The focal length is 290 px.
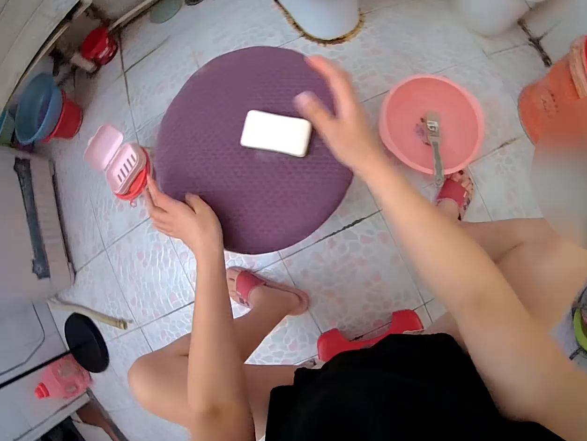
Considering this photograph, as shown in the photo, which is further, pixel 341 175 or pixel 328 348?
pixel 328 348

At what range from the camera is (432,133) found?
2.210ft

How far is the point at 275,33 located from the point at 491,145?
0.76m

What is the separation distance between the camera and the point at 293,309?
725 mm

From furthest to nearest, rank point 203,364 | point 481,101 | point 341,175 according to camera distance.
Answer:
point 481,101 > point 341,175 > point 203,364

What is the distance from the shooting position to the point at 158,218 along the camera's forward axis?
407mm

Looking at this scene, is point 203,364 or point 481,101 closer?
point 203,364

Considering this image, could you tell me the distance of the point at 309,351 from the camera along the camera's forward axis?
2.525 ft

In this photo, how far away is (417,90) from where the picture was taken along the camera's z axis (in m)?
0.67

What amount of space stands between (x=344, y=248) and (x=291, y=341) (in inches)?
12.25

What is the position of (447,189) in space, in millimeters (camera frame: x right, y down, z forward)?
(412, -82, 695)

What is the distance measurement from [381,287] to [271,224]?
450 millimetres

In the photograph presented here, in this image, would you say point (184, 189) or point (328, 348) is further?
point (328, 348)

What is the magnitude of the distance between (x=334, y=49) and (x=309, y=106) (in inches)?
23.02

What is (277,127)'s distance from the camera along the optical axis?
0.41m

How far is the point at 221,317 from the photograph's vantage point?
0.37 m

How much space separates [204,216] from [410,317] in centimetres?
60.1

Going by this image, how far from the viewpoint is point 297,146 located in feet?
1.34

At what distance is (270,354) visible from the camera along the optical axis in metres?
0.79

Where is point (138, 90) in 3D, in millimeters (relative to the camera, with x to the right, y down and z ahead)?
(-567, -445, 843)

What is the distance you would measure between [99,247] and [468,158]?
4.010 ft

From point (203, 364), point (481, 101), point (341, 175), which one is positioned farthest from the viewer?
point (481, 101)

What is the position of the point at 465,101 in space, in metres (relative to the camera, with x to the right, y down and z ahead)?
(0.443, -0.315, 0.610)
